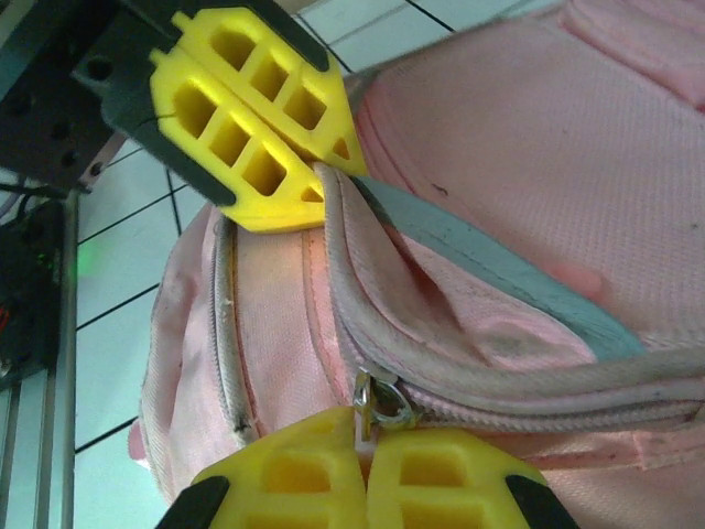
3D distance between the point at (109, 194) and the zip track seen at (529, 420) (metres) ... 0.452
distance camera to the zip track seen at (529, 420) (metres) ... 0.078
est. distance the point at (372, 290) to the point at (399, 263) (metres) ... 0.013
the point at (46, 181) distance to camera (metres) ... 0.126
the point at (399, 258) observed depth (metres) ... 0.100
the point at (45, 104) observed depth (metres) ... 0.108
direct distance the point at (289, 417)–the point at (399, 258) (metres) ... 0.046
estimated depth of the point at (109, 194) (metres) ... 0.425
